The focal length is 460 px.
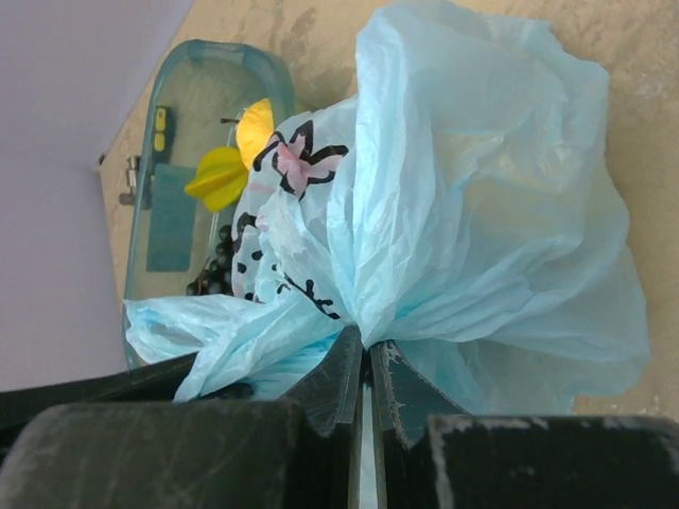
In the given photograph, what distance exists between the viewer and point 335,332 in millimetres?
153

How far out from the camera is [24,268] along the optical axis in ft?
2.644

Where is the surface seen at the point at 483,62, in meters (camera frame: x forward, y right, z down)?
(0.145, 0.046, -0.062)

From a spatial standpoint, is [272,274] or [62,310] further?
[62,310]

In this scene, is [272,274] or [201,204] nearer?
[272,274]

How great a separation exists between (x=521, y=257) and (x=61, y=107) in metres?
0.840

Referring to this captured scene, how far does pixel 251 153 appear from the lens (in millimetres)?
371

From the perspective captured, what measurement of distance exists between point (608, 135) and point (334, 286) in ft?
0.629

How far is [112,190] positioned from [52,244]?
0.474 ft

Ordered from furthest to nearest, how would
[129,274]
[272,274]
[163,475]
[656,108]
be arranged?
[129,274] → [656,108] → [272,274] → [163,475]

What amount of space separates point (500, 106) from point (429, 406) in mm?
108

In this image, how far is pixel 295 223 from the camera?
0.484 ft

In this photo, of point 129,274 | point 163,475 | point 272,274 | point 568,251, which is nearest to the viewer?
point 163,475

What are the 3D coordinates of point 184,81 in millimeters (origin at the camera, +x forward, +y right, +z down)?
(461, -150, -169)

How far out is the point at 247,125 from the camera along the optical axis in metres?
0.369

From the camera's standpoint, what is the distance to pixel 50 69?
69.5 cm

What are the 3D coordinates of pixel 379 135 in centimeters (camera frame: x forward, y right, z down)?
(12.9, 1.1, -3.3)

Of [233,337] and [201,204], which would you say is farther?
[201,204]

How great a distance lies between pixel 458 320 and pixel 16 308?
2.775 ft

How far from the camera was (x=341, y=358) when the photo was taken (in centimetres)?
10.6

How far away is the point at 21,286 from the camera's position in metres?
0.792

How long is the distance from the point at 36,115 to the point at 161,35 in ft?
0.868

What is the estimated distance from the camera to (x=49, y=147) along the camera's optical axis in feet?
2.801
